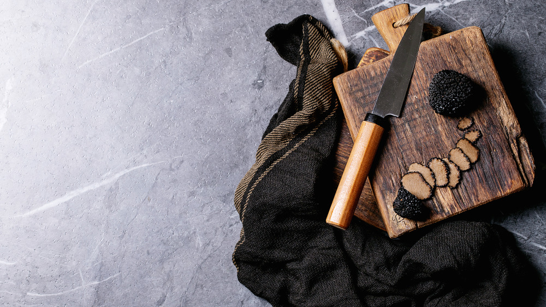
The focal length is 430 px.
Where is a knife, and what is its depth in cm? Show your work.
Pixel: (377, 124)
Edge pixels: (334, 224), (424, 10)
Apparent span = sqrt((424 - 334)^2 + (224 - 10)^2) = 232 px
True span ≈ 26.4 cm
Depth = focal length * true span / apparent span = 430 * 26.4 / 232 = 48.9 cm
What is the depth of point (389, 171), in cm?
49.6
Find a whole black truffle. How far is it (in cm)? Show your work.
Pixel: (452, 93)
Edge pixels: (428, 87), (476, 100)
Apparent span = sqrt((476 - 428)^2 + (100 - 87)^2) = 50 px
True span ≈ 5.3 cm
Depth = focal length * true span / apparent span = 430 * 5.3 / 50 = 45.6 cm
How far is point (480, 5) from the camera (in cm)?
55.1
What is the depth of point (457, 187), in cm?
48.3
